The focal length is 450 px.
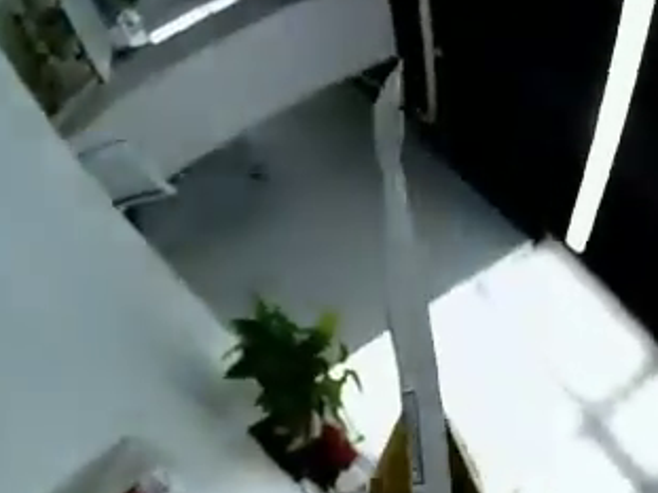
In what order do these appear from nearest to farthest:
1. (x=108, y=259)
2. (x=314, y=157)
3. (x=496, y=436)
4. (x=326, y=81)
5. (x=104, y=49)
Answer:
(x=108, y=259) < (x=496, y=436) < (x=104, y=49) < (x=326, y=81) < (x=314, y=157)

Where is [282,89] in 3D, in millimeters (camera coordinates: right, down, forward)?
(-343, -1042, 2862)

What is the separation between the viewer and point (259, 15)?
97.23 inches

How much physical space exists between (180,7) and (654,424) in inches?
247.58

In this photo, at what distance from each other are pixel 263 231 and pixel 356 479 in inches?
72.50

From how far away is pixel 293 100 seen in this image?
2968 mm

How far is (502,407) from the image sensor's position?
2115 millimetres

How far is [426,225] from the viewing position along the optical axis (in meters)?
2.840

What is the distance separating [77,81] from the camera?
2.660 meters

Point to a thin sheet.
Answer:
(405, 309)

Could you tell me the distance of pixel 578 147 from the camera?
2368mm

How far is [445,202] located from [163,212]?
2098mm

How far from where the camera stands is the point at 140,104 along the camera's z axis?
2.430 metres

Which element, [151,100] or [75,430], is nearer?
[75,430]

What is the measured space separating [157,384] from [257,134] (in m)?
2.987

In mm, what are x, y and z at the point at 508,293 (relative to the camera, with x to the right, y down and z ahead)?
(1060, 262, 2491)

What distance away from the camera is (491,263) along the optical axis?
2.628 metres

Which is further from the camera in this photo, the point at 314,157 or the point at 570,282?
the point at 314,157
